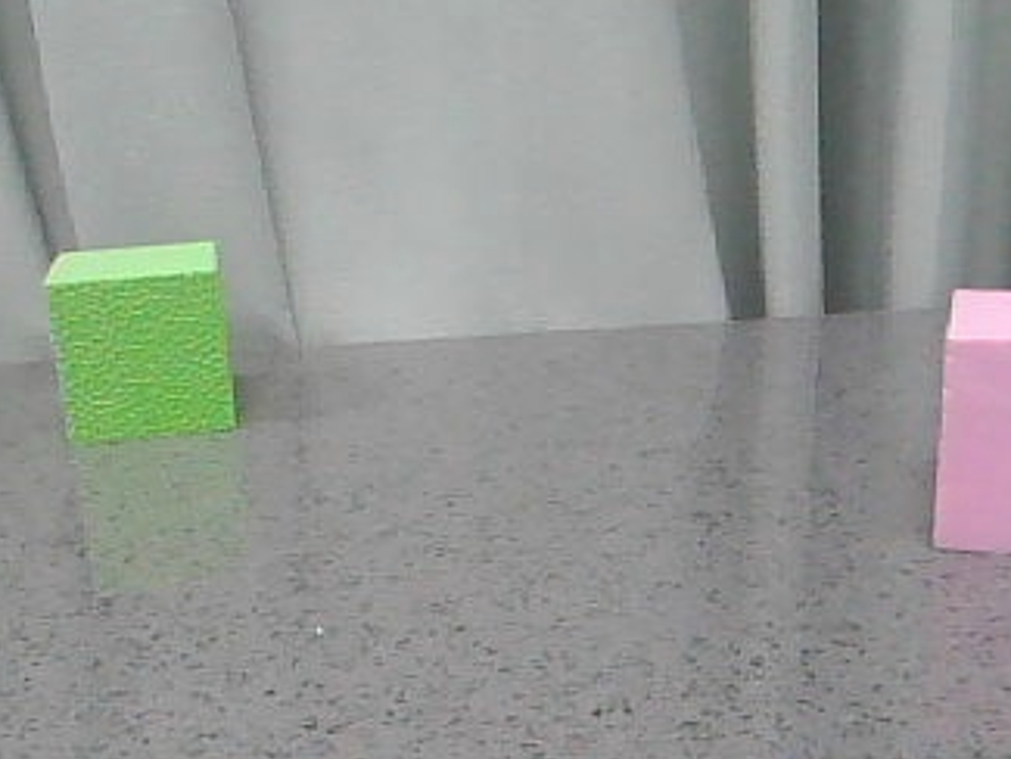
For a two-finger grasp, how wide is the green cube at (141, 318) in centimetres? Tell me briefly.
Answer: I'd put it at 5.9cm.
